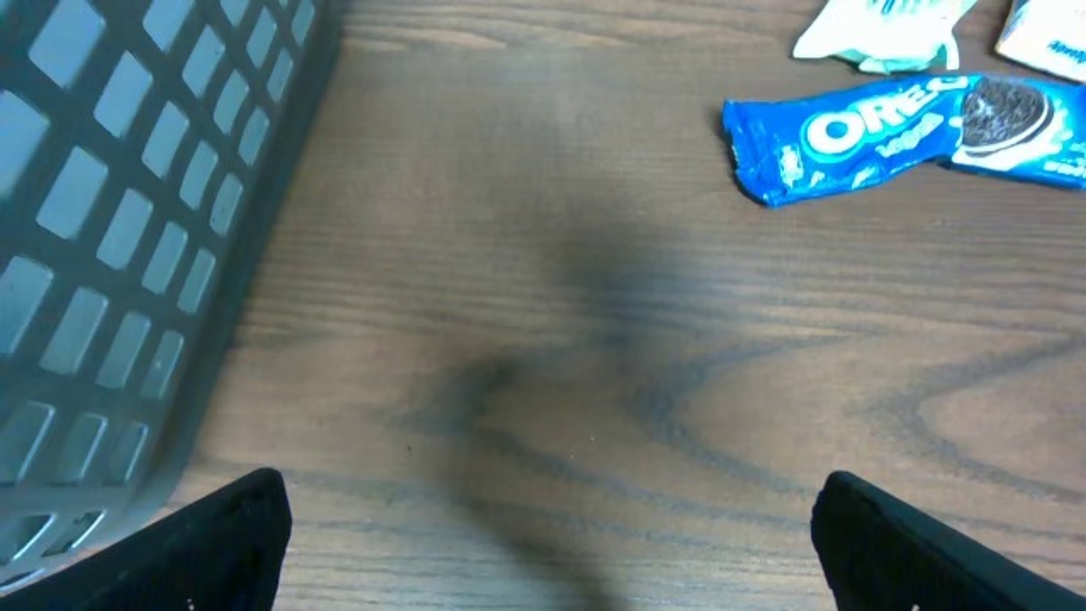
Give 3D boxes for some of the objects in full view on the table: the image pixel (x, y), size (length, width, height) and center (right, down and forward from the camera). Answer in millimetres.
blue Oreo packet: [864, 136], [110, 51, 34], [149, -80, 272] mm

